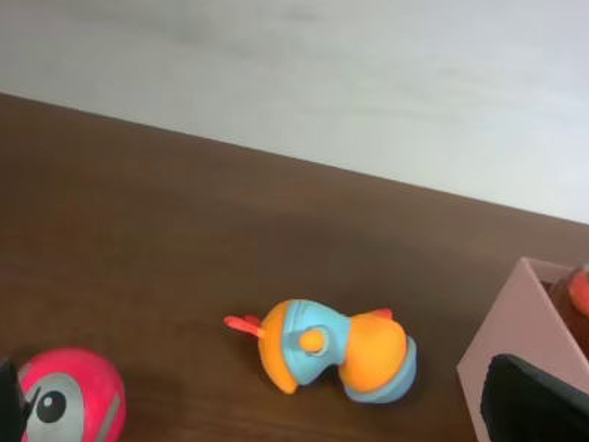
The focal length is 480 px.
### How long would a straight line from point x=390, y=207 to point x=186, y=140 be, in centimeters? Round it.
26

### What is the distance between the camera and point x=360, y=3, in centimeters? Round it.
53

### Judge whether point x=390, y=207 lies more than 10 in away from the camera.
yes

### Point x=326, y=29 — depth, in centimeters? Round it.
55

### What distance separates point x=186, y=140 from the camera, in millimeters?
602

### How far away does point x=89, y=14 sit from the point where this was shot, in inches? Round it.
22

